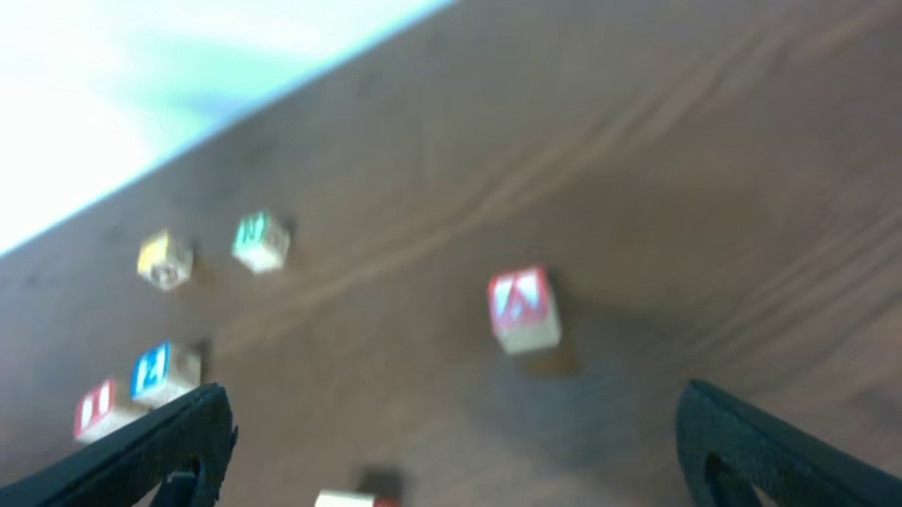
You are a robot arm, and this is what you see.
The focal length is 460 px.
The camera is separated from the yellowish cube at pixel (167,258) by 391 millimetres.
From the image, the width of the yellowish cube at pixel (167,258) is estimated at 50 millimetres.
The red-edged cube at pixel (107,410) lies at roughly 303 millimetres from the camera.
